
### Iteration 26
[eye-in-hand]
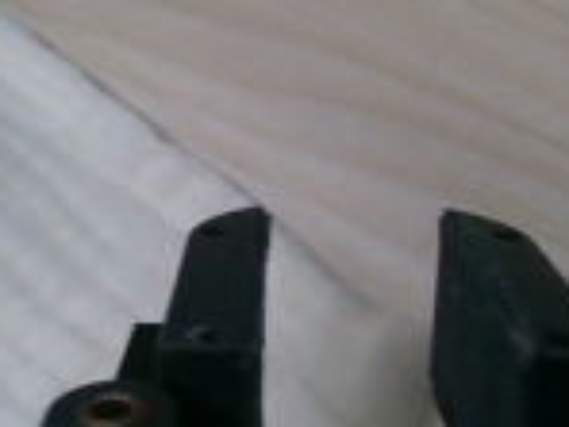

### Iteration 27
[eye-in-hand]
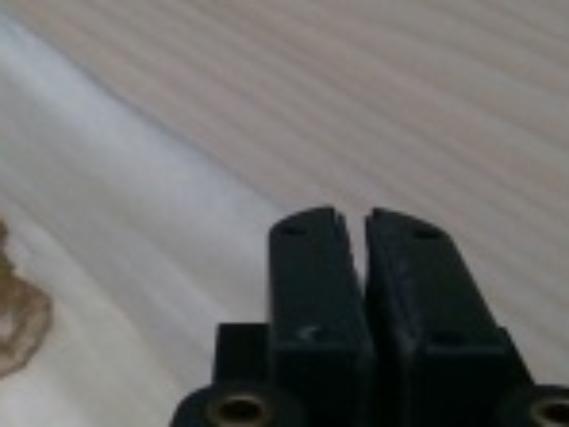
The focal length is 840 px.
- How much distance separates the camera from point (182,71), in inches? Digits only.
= 8.4
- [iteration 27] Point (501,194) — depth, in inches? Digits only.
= 7.5
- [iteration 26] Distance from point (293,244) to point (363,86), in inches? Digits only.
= 1.5
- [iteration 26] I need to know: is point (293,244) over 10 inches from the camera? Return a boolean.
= false
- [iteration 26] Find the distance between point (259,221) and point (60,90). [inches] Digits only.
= 3.7
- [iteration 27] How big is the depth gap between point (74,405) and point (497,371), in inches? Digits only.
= 3.4
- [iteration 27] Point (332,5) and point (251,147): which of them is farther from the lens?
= point (332,5)
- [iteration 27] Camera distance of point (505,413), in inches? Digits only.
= 2.8
